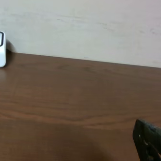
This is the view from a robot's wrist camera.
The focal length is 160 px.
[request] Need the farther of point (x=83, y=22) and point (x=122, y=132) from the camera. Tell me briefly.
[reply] That's point (x=83, y=22).
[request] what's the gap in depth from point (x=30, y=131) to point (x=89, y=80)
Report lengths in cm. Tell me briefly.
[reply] 21 centimeters behind.
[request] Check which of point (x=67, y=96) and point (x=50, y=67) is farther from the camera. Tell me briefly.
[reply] Point (x=50, y=67) is deeper.
